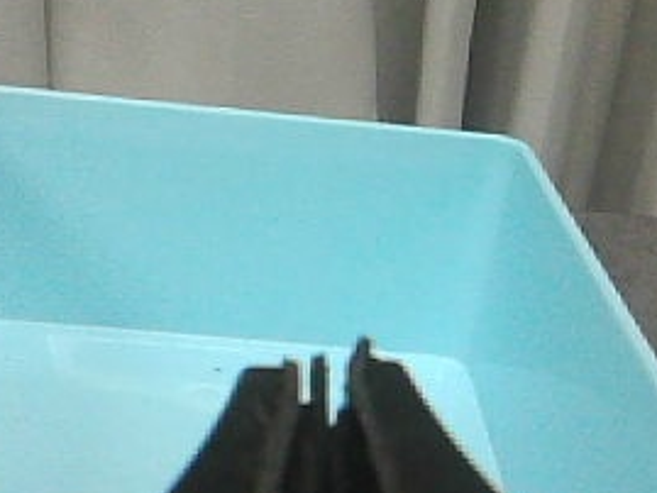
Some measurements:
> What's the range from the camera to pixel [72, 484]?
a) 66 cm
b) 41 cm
b) 41 cm
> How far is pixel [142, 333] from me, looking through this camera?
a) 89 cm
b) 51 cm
b) 51 cm
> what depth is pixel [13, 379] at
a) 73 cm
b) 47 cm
b) 47 cm
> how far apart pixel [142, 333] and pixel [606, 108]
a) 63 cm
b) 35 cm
b) 35 cm
